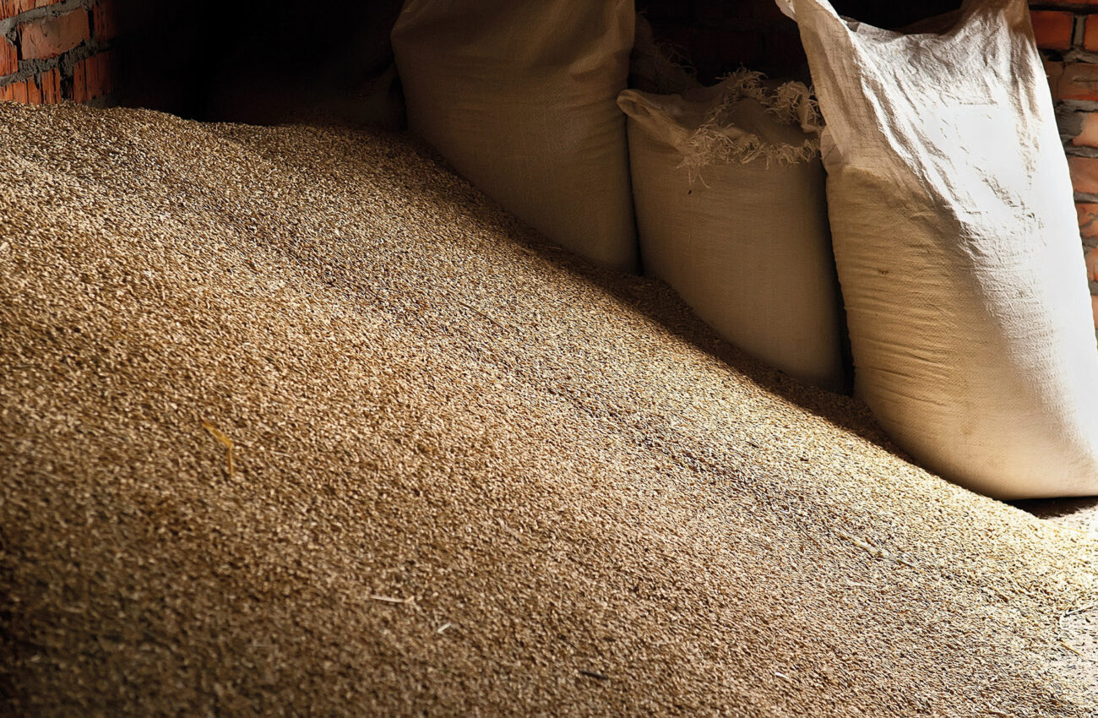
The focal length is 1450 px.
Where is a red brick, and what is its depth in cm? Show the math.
Location: (54, 35)
Edge pixels: (20, 47), (87, 23)
Span in the image = √((87 − 20)² + (47 − 23)²) = 71 px
Actual span ≈ 16.9 cm
Depth = focal length × actual span / span in the image = 1450 × 16.9 / 71 = 345.1 cm
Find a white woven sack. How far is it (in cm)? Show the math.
Location: (741, 219)
Edge pixels: (687, 91), (812, 383)
Span in the image = √((812 − 687)² + (383 − 91)²) = 318 px
Actual span ≈ 76.6 cm
Depth = focal length × actual span / span in the image = 1450 × 76.6 / 318 = 349.3 cm
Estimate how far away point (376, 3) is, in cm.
400.4
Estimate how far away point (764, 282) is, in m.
3.488
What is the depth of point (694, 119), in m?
3.444
